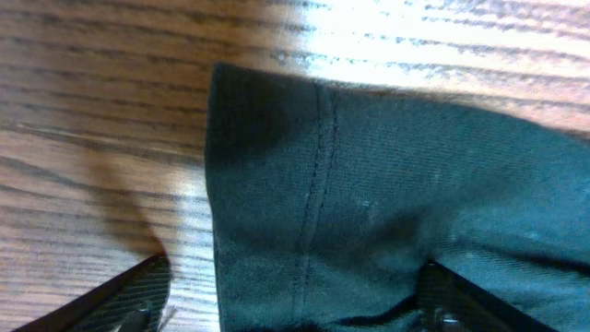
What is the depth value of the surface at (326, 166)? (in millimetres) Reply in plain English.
Relative to the camera, the surface at (326, 166) sits at a depth of 80 millimetres.
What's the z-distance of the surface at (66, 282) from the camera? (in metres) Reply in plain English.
From the viewpoint of this photo, the surface at (66, 282) is 0.094 metres away.
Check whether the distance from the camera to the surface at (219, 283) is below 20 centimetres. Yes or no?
yes
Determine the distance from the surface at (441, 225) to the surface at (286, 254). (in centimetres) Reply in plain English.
The distance of the surface at (441, 225) from the surface at (286, 254) is about 4.9 centimetres.
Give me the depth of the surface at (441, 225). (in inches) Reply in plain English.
Relative to the camera, the surface at (441, 225) sits at a depth of 3.7 inches.
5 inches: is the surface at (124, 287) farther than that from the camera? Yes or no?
no
